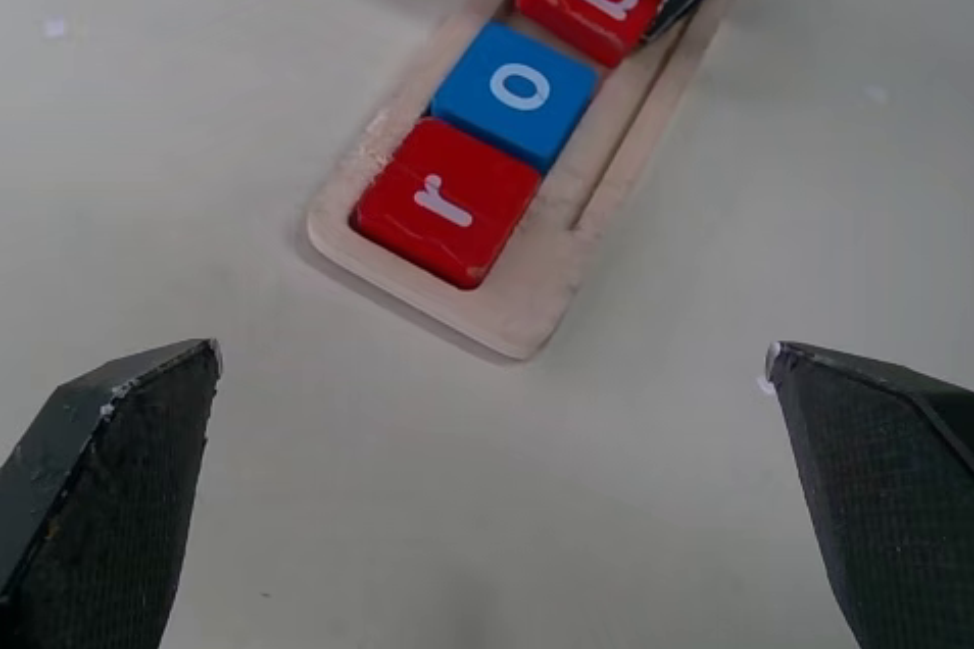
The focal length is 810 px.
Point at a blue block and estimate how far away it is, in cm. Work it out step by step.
Location: (519, 94)
Opposite edges: (457, 62), (574, 124)
Size in the image = √((574 − 457)² + (124 − 62)²) = 132 px
Real size ≈ 3.2 cm
Distance = focal length × real size ÷ size in the image = 810 × 3.2 ÷ 132 = 19.6 cm
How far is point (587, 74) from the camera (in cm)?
19.4
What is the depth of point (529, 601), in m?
0.15
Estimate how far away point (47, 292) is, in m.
0.16
